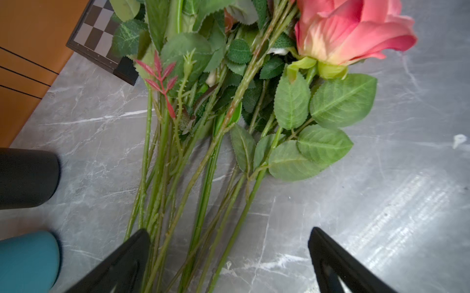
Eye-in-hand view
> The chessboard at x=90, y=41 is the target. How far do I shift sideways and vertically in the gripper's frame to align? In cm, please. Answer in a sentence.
To center the chessboard at x=90, y=41 on the tool axis, the gripper moves 24.2 cm left and 10.9 cm up.
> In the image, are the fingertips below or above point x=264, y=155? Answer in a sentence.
The fingertips appear below point x=264, y=155 in the image.
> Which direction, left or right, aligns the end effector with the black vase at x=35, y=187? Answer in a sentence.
Measured against the claw, the black vase at x=35, y=187 lies left.
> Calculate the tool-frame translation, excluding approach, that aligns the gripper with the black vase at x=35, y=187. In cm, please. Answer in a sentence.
To line the gripper up with the black vase at x=35, y=187 in its own frame, it should move 32.5 cm left and 9.7 cm down.
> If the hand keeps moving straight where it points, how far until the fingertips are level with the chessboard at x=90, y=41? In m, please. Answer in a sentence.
The gripper's remaining advance to be level with the chessboard at x=90, y=41 is 0.268 m.
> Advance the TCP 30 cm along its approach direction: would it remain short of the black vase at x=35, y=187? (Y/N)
N
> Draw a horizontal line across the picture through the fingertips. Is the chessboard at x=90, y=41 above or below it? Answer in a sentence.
The chessboard at x=90, y=41 appears above the fingertips in the picture.
